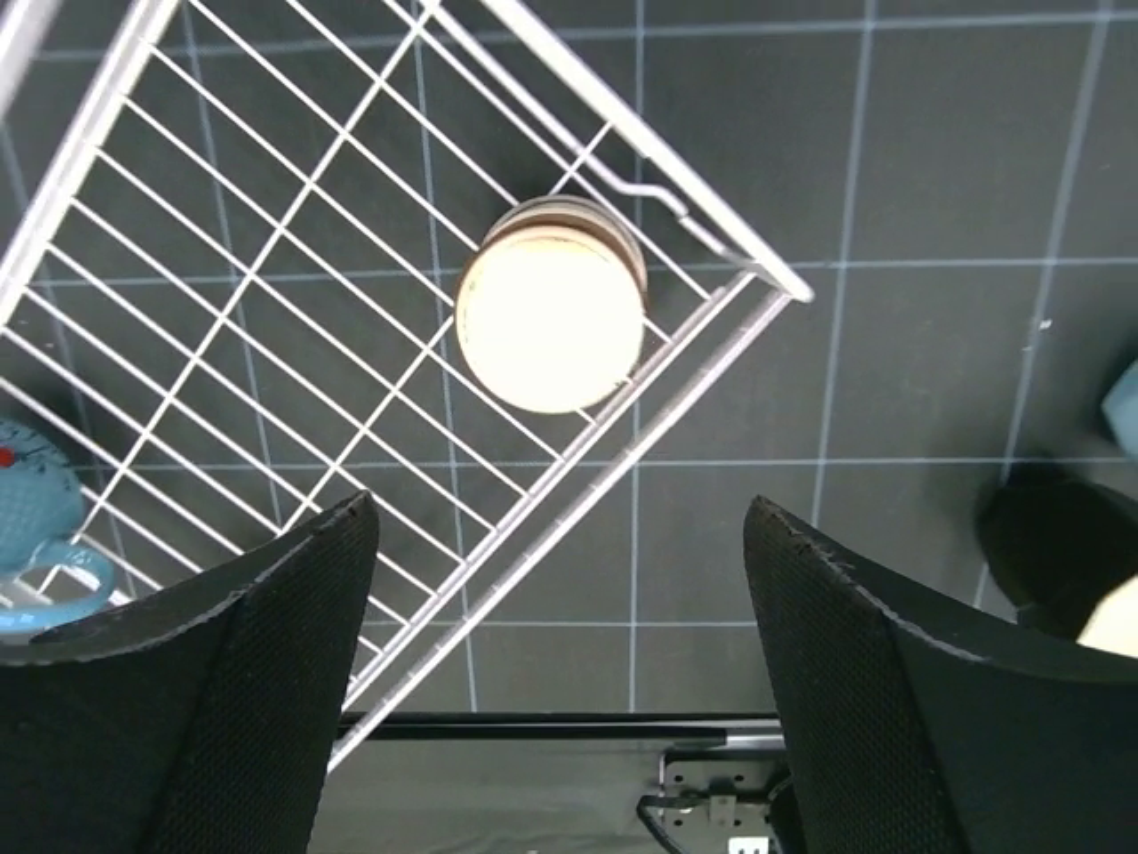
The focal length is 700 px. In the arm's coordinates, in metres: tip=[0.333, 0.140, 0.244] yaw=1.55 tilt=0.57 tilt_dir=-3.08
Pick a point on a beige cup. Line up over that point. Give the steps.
Beige cup: pixel (555, 283)
Where the gripper would land: (578, 390)
Offset right in the picture ≈ -0.008 m
Offset up in the picture ≈ 0.037 m
Picture right, in the arm's axes = (cos(yaw), sin(yaw)) = (cos(1.55), sin(1.55)) = (0.021, 1.000)
Picture up, in the arm's axes = (-sin(yaw), cos(yaw)) = (-1.000, 0.021)
Move = offset right × picture right + offset up × picture up = -0.008 × (0.021, 1.000) + 0.037 × (-1.000, 0.021) = (-0.037, -0.007) m
Goal = tip + move = (0.333, 0.140) + (-0.037, -0.007) = (0.296, 0.133) m
Length of the move = √((-0.037)² + (-0.007)²) = 0.038 m
Already lined up (within 0.02 m)? 0.038 ≥ 0.02, so no
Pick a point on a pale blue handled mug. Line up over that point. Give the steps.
Pale blue handled mug: pixel (41, 497)
Where the gripper would land: (578, 390)
Offset right in the picture ≈ -0.266 m
Offset up in the picture ≈ -0.075 m
Picture right, in the arm's axes = (cos(yaw), sin(yaw)) = (cos(1.55), sin(1.55)) = (0.021, 1.000)
Picture up, in the arm's axes = (-sin(yaw), cos(yaw)) = (-1.000, 0.021)
Move = offset right × picture right + offset up × picture up = -0.266 × (0.021, 1.000) + (-0.075) × (-1.000, 0.021) = (0.069, -0.268) m
Goal = tip + move = (0.333, 0.140) + (0.069, -0.268) = (0.402, -0.128) m
Length of the move = √(0.069² + (-0.268)²) = 0.277 m
Already lined up (within 0.02 m)? 0.277 ≥ 0.02, so no
